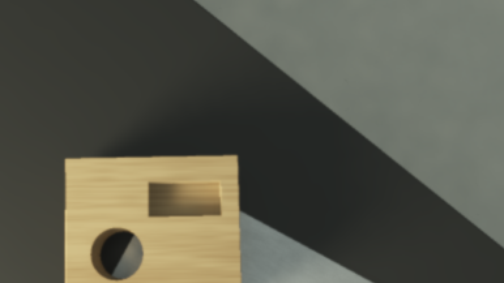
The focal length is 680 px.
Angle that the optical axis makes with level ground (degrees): 78
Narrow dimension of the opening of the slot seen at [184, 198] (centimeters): 2.9
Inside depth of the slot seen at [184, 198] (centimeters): 1.4
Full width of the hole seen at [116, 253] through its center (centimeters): 4.3
